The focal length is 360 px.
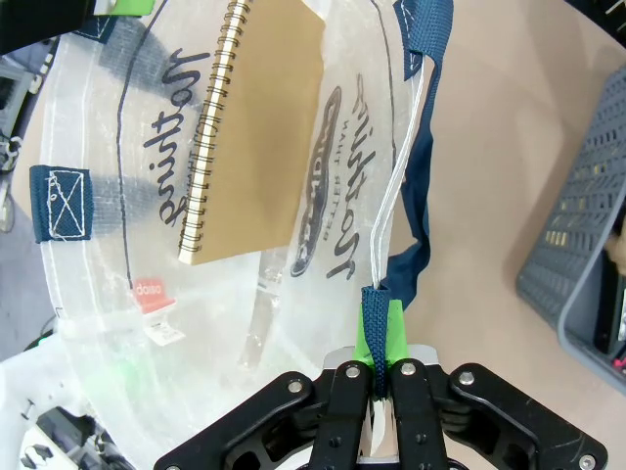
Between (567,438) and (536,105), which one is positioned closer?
(567,438)

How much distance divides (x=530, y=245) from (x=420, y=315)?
13.5 cm

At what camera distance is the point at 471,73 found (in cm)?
31.9

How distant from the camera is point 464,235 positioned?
0.327 meters

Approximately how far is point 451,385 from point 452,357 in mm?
268

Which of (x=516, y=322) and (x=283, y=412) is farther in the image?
(x=516, y=322)

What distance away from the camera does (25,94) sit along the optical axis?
1157mm

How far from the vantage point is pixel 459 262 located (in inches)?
12.94

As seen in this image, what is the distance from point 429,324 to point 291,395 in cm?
27.2

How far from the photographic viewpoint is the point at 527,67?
0.303m

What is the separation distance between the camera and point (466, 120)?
1.059 feet

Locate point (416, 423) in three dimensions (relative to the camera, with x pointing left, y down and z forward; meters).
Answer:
(-0.027, 0.045, 0.080)

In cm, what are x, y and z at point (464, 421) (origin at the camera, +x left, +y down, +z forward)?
(-4.7, 5.3, 9.2)

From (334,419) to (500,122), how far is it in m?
0.343

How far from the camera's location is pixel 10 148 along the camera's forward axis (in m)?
1.214

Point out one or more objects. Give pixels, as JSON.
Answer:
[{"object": "brown spiral notebook", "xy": [260, 117]}]

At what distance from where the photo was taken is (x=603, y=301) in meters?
0.281

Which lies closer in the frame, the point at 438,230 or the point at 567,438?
the point at 567,438
